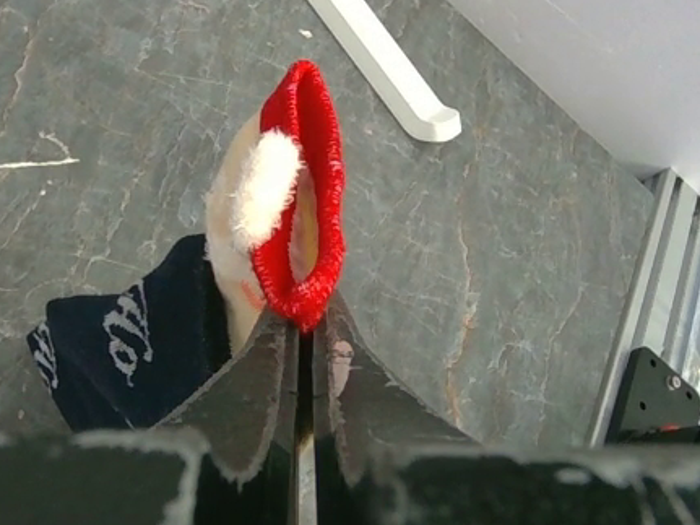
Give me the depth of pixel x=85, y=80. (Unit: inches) 15.6 in.
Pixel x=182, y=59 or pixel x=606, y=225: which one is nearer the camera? Pixel x=182, y=59.
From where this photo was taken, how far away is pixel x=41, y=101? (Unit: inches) 14.9 in.
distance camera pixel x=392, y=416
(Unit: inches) 3.3 in.
